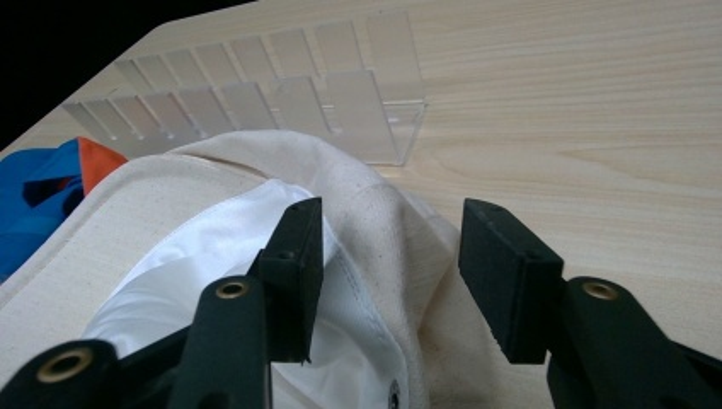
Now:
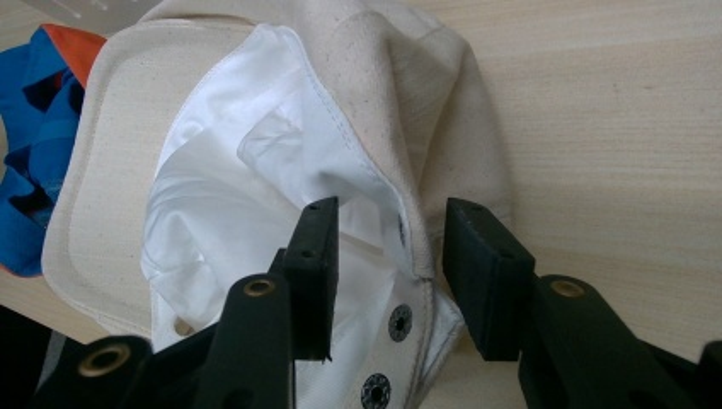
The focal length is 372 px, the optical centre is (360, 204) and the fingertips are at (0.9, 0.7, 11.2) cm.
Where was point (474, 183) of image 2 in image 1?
[460, 369]
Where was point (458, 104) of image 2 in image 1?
[449, 286]
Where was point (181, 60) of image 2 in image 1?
[190, 191]
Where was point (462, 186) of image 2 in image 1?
[448, 370]
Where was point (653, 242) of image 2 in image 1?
out of view
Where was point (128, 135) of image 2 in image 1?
[105, 247]
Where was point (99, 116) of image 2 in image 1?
[86, 223]
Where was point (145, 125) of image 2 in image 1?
[127, 241]
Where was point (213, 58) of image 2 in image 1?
[220, 197]
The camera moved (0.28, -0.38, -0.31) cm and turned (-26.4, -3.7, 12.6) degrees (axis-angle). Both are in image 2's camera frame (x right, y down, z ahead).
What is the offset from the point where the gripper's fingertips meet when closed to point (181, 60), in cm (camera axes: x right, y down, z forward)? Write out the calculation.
Same point in image 1: (190, 191)
Lens distortion: small, but there's too little parallax to triangulate reliably
Depth by eye ≈ 21.4 cm
Right of the camera = (x - centre x) · depth / focal length = (181 - 360) · 21.4 / 372 = -10.3 cm
Down from the camera = (y - centre y) · depth / focal length = (60 - 204) · 21.4 / 372 = -8.3 cm
Offset = (right, down, depth) - fingertips = (-10.3, -8.3, 21.4) - (0.9, 0.7, 11.2) = (-11.2, -9.0, 10.2) cm
Between the fingers? no
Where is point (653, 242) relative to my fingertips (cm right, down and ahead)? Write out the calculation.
Same point in image 1: out of view, so can't triangulate
Depth by eye ≈ 12.8 cm
Right of the camera ≈ 10.2 cm
Down from the camera ≈ 1.4 cm
Offset = (right, down, depth) - fingertips = (10.2, 1.4, 12.8) - (0.9, 0.7, 11.2) = (9.3, 0.7, 1.6) cm
Between the fingers? no
